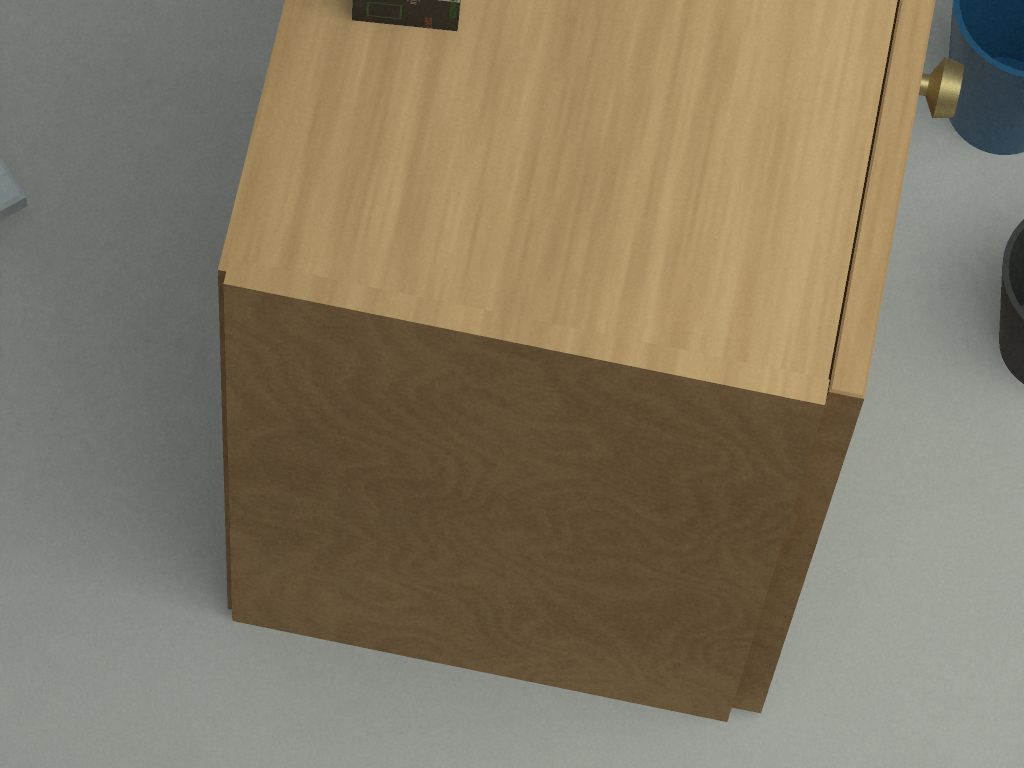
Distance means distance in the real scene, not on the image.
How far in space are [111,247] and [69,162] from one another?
0.165 ft

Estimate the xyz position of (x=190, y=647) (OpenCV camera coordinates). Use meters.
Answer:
(-0.150, 0.123, 1.960)

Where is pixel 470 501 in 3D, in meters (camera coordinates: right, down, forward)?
(-0.017, 0.049, 1.773)

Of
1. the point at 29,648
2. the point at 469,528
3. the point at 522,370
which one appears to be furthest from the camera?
the point at 29,648

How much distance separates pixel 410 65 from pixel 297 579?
32.5 centimetres

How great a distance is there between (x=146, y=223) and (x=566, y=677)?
12.22 inches

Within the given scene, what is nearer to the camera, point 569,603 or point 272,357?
point 272,357

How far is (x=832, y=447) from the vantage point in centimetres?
166.4

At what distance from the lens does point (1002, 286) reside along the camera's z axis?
197.6cm

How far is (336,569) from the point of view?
1.88 m

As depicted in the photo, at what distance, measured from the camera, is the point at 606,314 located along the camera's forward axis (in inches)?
63.91

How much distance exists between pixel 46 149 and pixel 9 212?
0.04 meters

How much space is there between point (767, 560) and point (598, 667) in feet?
0.59

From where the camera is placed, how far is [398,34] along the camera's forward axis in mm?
1667

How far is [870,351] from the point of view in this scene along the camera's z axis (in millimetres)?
1623

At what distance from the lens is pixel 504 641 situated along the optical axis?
75.58 inches

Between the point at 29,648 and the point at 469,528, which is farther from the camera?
the point at 29,648

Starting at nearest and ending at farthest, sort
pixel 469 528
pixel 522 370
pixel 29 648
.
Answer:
pixel 522 370 → pixel 469 528 → pixel 29 648

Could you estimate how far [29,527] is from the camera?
1.98 metres

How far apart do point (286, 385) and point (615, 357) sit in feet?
0.51

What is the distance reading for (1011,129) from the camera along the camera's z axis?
2.05 metres

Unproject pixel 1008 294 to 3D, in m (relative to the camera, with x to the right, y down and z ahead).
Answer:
(0.232, -0.042, 1.963)
